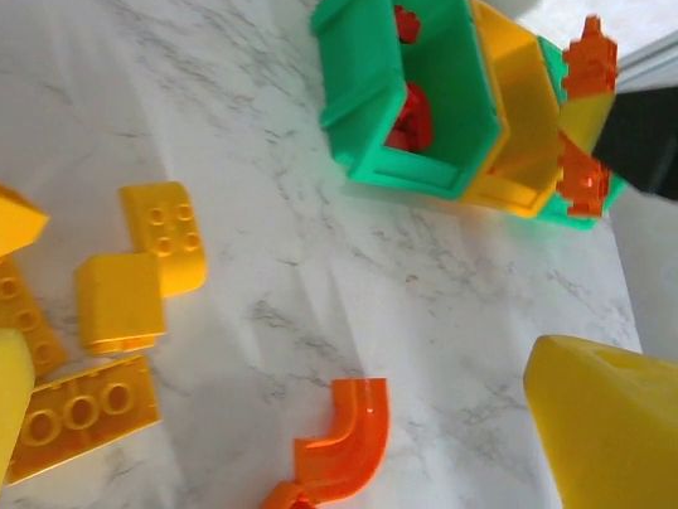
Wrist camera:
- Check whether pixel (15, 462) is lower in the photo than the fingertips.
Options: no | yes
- yes
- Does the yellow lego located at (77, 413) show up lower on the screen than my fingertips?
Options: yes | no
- yes
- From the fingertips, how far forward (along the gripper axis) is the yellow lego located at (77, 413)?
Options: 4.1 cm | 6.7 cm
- 6.7 cm
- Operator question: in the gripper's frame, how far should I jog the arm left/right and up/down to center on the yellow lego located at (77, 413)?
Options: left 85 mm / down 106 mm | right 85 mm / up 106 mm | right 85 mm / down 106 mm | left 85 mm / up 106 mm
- left 85 mm / down 106 mm
